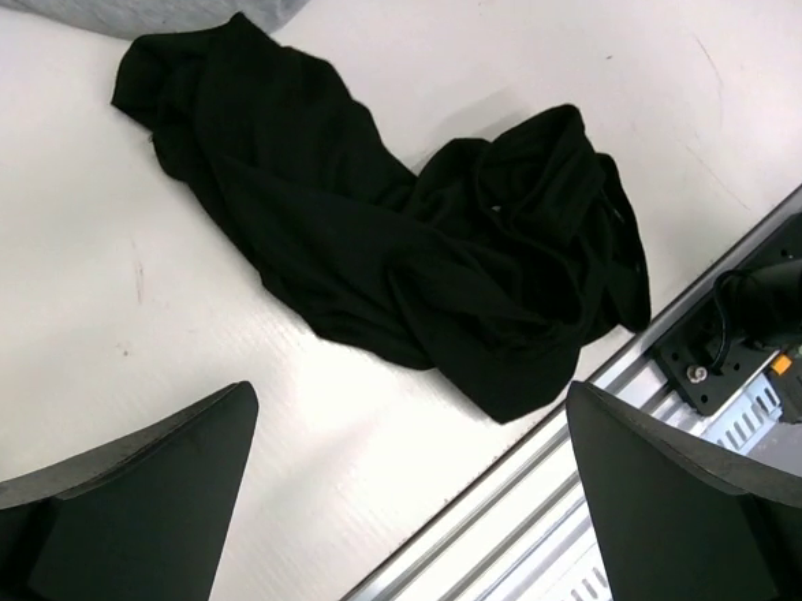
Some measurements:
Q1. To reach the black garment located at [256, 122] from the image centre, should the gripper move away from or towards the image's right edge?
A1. away from

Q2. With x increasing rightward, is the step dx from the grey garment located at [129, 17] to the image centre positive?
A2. yes

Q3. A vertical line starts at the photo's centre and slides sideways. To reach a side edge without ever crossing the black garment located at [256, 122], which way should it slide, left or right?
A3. right

